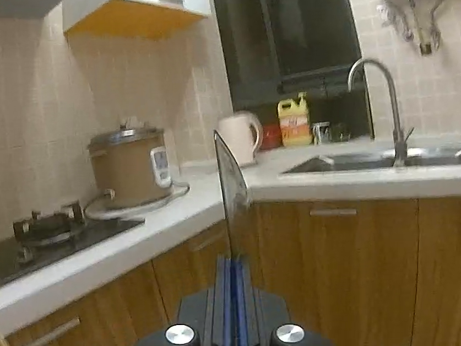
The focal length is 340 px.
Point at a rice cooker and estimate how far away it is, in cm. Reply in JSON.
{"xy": [130, 162], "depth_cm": 101.0}
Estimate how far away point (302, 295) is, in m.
1.095
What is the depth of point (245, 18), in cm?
161.0
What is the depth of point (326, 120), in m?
1.528
